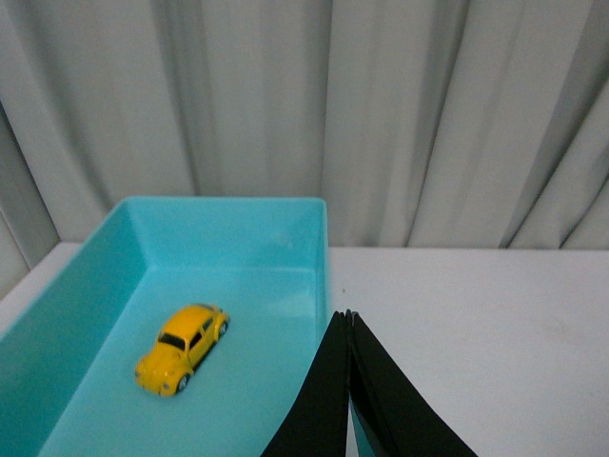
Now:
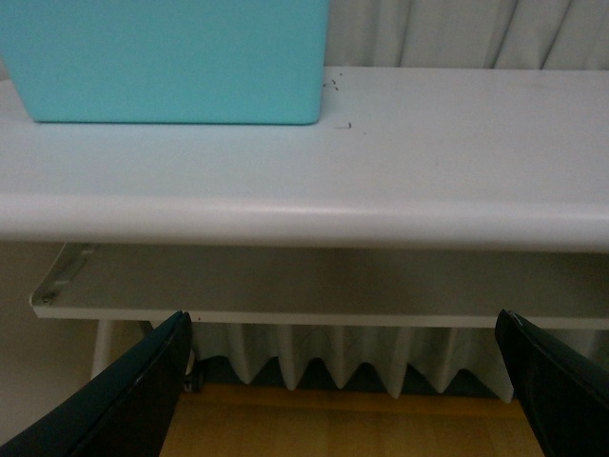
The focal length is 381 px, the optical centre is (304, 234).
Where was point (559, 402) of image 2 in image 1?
on the gripper
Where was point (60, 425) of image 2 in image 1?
on the gripper
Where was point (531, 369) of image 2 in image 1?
on the gripper
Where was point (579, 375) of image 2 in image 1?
on the gripper
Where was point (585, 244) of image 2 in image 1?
out of view
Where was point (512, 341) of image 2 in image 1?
on the gripper
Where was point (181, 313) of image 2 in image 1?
on the gripper
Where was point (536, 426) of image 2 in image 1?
on the gripper
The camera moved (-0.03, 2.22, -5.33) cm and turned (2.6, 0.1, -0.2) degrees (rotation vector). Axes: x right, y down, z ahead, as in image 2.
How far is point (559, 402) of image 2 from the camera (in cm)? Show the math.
Match in image 1: it moves with the camera, so can't triangulate
Depth by eye ≈ 7.7 cm
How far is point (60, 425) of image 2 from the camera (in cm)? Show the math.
Match in image 1: it moves with the camera, so can't triangulate
Depth by eye ≈ 6.2 cm
